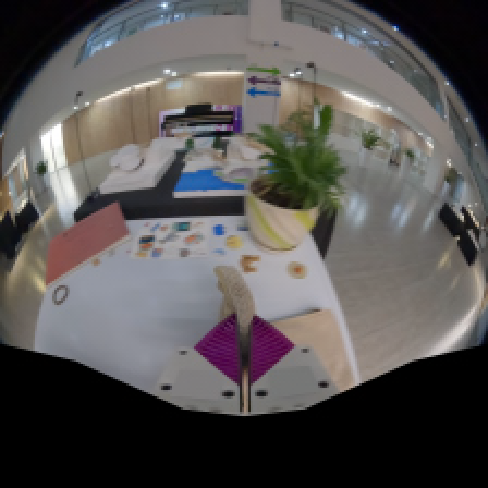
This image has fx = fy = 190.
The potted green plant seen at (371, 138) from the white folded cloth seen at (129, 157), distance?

494.4cm

